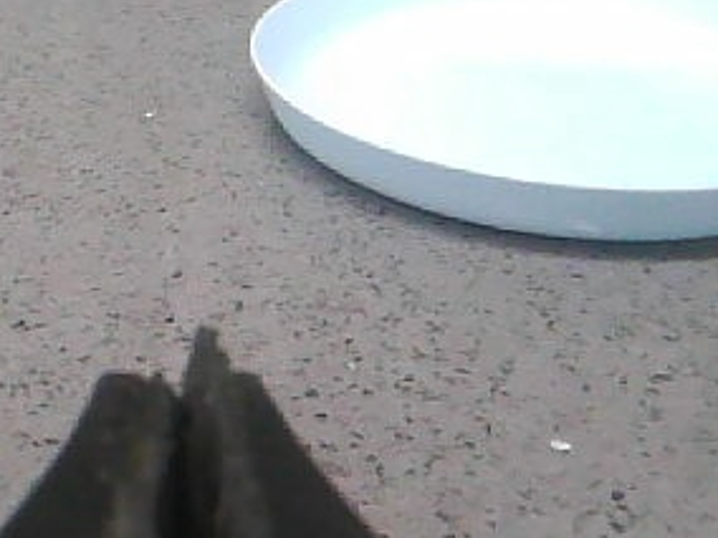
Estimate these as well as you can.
Prompt: How far is pixel (x=433, y=173) from me, looking through this camera, in cm?
Response: 30.9 cm from the camera.

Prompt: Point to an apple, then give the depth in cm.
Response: I don't see the apple anywhere in the frame.

Prompt: Work out how far the pale blue plate located at (x=585, y=99) is from the camera's viewpoint. Measure in cm.
Response: It's roughly 39.6 cm from the lens.

Prompt: Please compute the straight-line distance between pixel (x=360, y=170) and pixel (x=251, y=357). Measure in cm.
Response: Close to 7.7 cm.

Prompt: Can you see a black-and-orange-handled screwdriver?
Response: no

